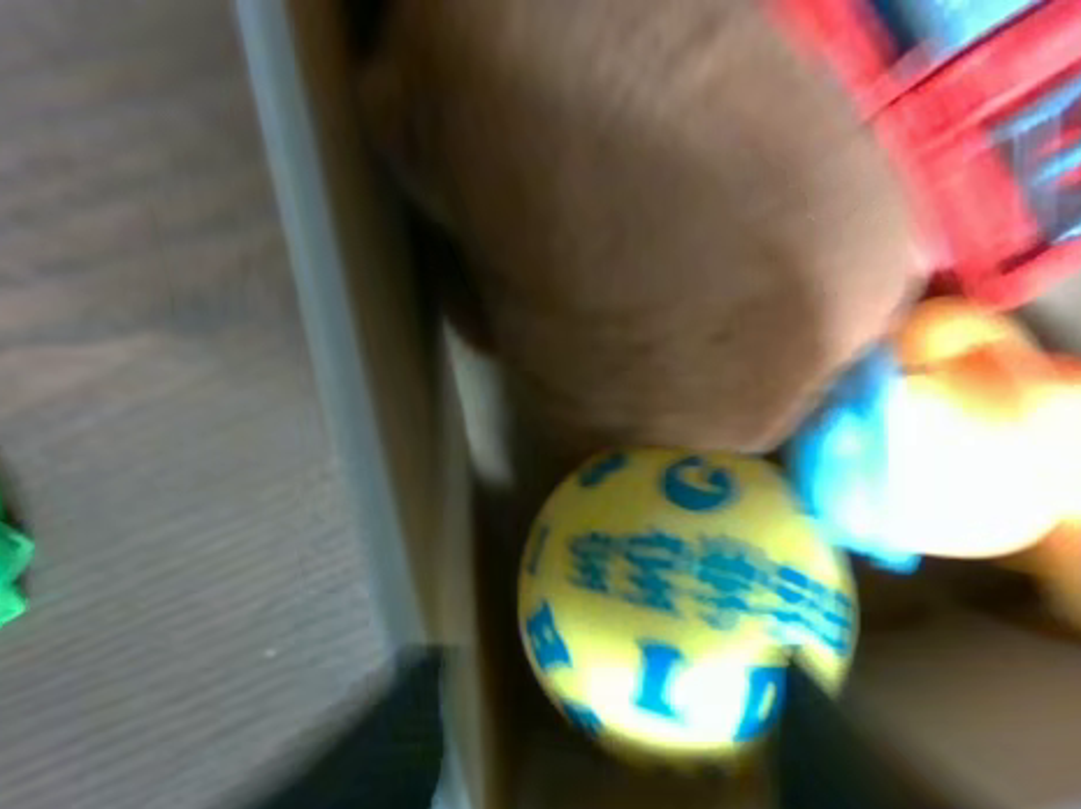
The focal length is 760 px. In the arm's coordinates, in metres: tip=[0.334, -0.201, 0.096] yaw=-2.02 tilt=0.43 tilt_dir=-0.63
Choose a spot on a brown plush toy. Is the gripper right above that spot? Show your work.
Brown plush toy: pixel (625, 142)
Where the gripper would land: (576, 616)
Error right in the image ≈ 0.005 m
Error up in the image ≈ 0.073 m
Image right, in the arm's axes = (cos(yaw), sin(yaw)) = (cos(-2.02), sin(-2.02)) = (-0.434, -0.901)
Image up, in the arm's axes = (-sin(yaw), cos(yaw)) = (0.901, -0.434)
Move = error right × image right + error up × image up = 0.005 × (-0.434, -0.901) + 0.073 × (0.901, -0.434) = (0.064, -0.036) m
New position = tip + move = (0.334, -0.201) + (0.064, -0.036) = (0.398, -0.237) m
Length of the move = √(0.064² + (-0.036)²) = 0.073 m
Lined up (within 0.02 m)? 0.073 ≥ 0.02, so no
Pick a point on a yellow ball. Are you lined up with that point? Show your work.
Yellow ball: pixel (687, 587)
Where the gripper would land: (576, 616)
Error right in the image ≈ 0.017 m
Error up in the image ≈ 0.006 m
Image right, in the arm's axes = (cos(yaw), sin(yaw)) = (cos(-2.02), sin(-2.02)) = (-0.434, -0.901)
Image up, in the arm's axes = (-sin(yaw), cos(yaw)) = (0.901, -0.434)
Move = error right × image right + error up × image up = 0.017 × (-0.434, -0.901) + 0.006 × (0.901, -0.434) = (-0.002, -0.018) m
New position = tip + move = (0.334, -0.201) + (-0.002, -0.018) = (0.332, -0.219) m
Length of the move = √((-0.002)² + (-0.018)²) = 0.018 m
Lined up (within 0.02 m)? 0.018 < 0.02, so yes
